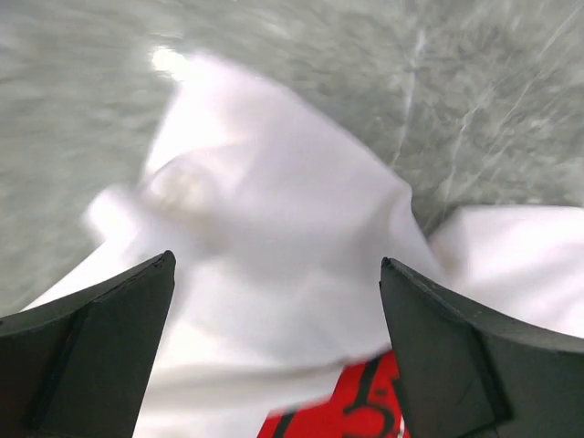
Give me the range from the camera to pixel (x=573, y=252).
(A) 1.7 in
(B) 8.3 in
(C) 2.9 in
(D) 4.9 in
(B)
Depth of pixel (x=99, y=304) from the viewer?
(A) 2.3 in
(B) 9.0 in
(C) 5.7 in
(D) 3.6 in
(D)
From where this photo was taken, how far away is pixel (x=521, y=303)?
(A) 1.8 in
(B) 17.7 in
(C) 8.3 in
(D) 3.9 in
(C)
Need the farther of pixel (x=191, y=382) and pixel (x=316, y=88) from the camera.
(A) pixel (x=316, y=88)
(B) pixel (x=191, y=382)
(B)
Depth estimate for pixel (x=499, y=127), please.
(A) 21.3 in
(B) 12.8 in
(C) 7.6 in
(C)
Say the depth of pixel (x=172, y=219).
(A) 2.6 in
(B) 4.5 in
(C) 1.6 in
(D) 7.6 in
(D)
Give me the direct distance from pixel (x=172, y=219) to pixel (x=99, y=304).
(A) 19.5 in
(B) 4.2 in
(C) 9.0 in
(B)
